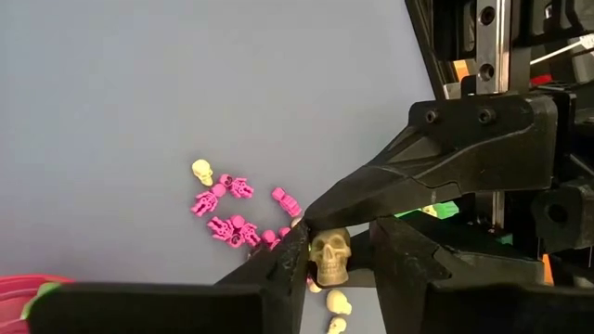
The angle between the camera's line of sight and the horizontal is 54°.
